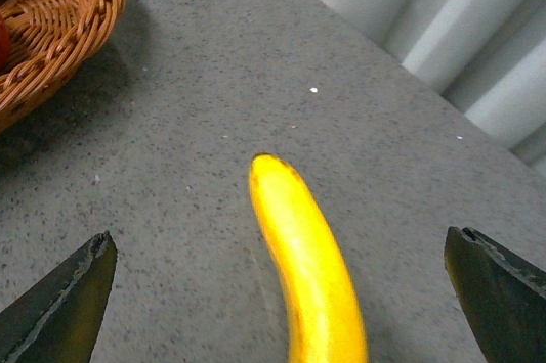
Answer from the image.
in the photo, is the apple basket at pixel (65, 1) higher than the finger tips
Yes
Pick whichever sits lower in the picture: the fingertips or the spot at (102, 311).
The spot at (102, 311)
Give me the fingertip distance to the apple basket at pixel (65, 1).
About 30.4 centimetres
